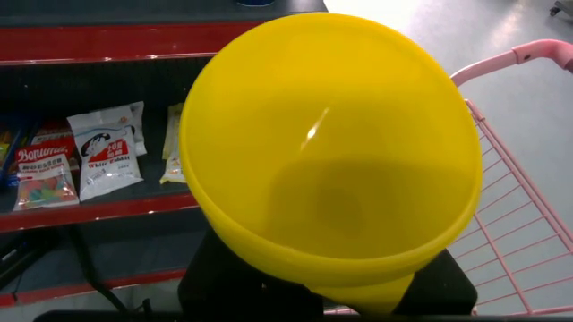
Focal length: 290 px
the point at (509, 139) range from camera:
155 cm
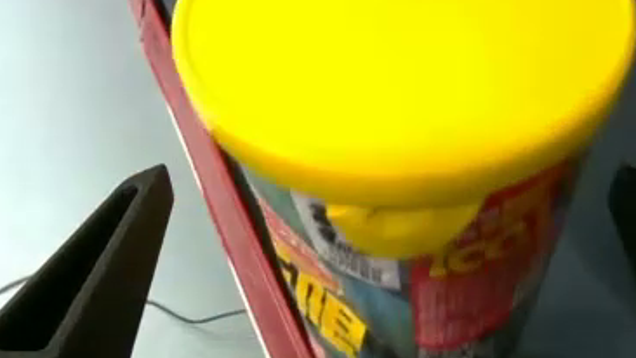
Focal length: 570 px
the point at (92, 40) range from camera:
196 cm
